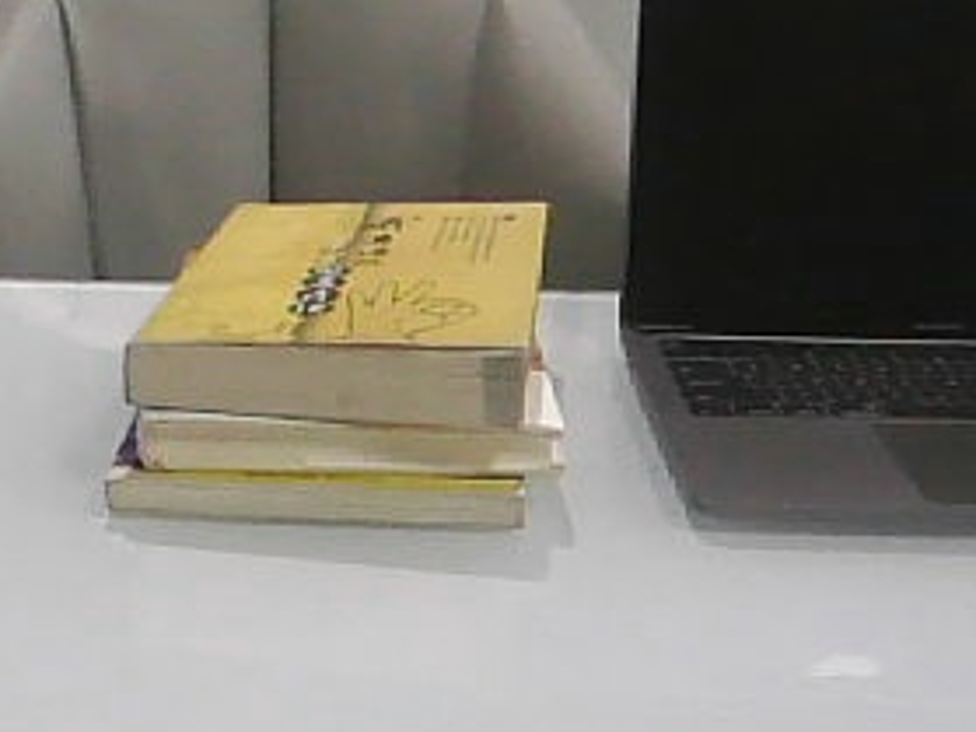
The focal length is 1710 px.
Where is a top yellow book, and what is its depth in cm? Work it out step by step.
Location: (334, 309)
Edge pixels: (152, 315), (533, 315)
Size in the image = 533 - 152 = 381 px
Physical size ≈ 14.4 cm
Distance = focal length * physical size / size in the image = 1710 * 14.4 / 381 = 64.6 cm
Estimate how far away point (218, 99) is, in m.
1.152
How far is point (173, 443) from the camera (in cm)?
62.9
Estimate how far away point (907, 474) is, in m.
0.654
